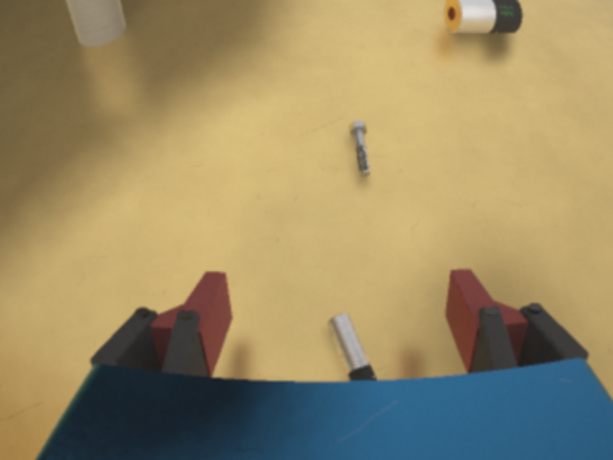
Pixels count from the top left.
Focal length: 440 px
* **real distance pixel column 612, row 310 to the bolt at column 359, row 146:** 170 mm
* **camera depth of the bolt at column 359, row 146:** 242 mm
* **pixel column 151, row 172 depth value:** 238 mm
